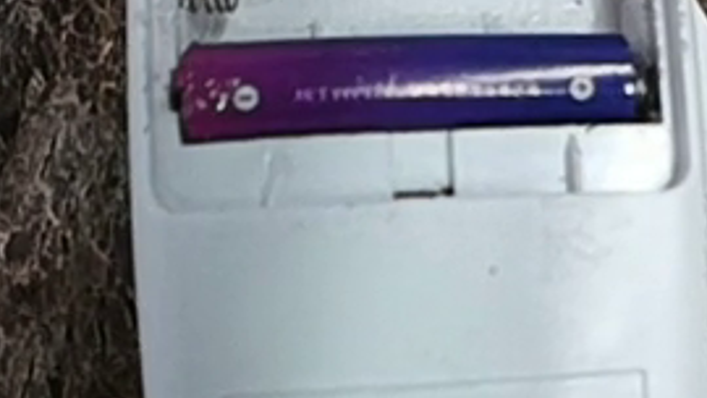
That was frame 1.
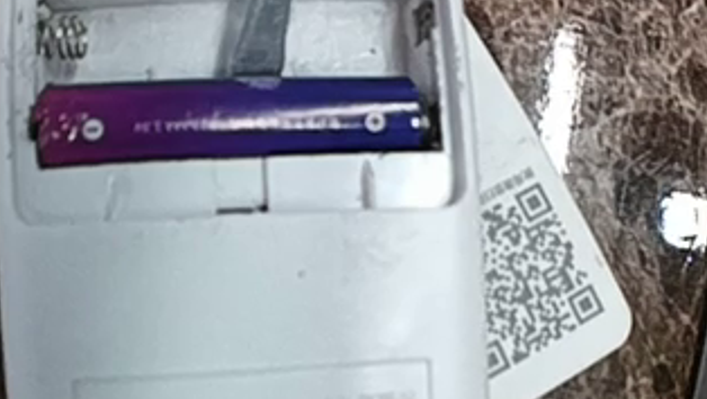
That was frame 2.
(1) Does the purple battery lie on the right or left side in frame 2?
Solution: left
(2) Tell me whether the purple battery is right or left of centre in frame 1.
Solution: left
